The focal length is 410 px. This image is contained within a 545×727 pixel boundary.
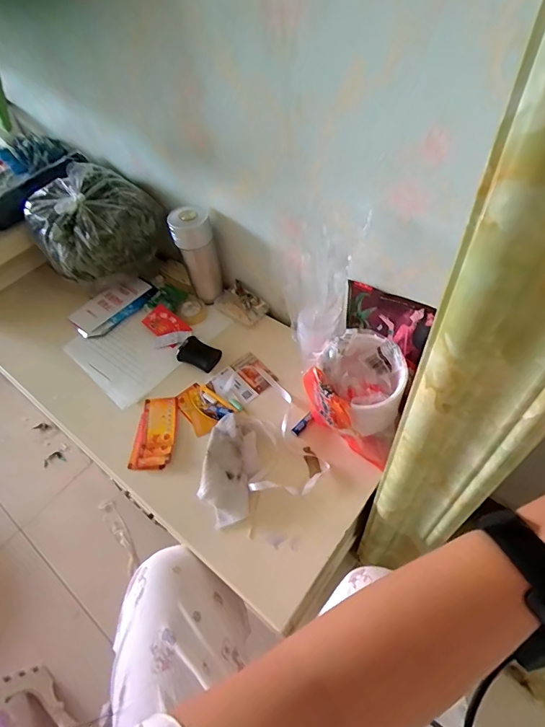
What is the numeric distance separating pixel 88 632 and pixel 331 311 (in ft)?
2.553

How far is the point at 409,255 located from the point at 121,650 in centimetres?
59.6

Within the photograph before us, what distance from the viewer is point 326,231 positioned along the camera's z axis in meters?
0.545

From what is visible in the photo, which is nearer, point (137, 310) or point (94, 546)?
point (137, 310)

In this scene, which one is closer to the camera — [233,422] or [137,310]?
[233,422]

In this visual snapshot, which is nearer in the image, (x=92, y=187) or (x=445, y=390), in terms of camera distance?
(x=445, y=390)

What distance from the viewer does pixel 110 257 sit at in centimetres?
74.8

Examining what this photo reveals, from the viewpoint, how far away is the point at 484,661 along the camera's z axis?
22.6 centimetres

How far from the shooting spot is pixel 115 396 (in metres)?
0.733

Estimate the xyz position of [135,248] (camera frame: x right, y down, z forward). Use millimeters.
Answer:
(-253, -213, 767)

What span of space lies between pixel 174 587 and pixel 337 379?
13.51 inches

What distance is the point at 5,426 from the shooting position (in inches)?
41.37

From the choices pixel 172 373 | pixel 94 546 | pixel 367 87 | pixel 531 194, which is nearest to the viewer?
pixel 531 194

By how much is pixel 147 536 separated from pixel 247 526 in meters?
0.432

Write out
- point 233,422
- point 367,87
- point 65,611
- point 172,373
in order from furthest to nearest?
1. point 65,611
2. point 172,373
3. point 233,422
4. point 367,87

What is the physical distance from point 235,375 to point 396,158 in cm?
41.5

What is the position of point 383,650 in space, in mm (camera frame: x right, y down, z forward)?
(60, 156, 224)

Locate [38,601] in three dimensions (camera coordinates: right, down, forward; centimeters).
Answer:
(-46.9, 47.6, 82.8)

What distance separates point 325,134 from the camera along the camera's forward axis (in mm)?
502

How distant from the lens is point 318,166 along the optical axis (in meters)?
0.529

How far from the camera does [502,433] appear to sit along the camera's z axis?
1.078 feet

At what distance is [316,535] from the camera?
0.568 m

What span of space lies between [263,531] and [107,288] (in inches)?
22.16
